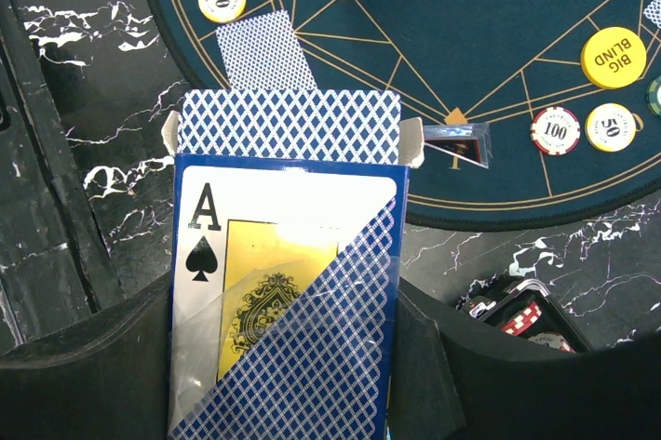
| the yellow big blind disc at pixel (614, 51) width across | 5.3 cm |
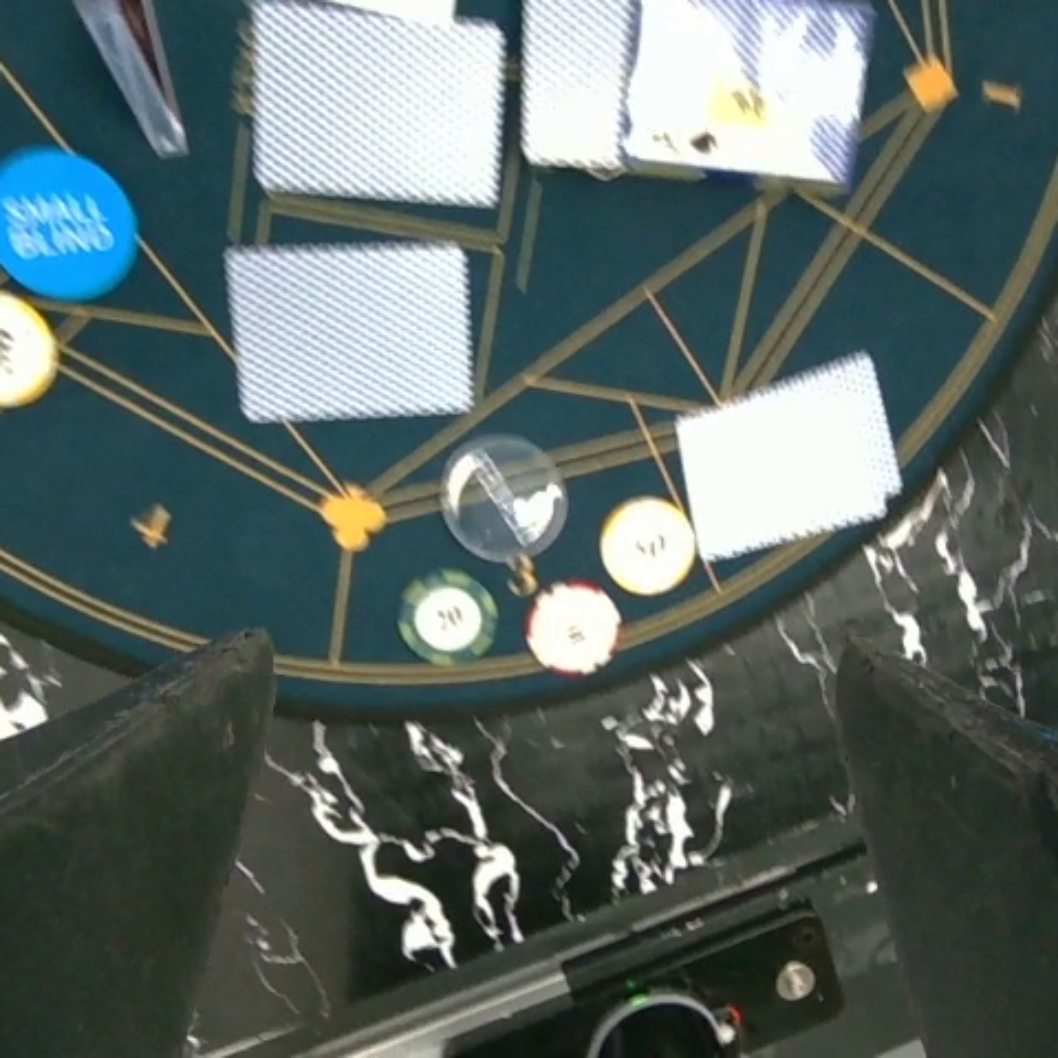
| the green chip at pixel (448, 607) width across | 3.9 cm |
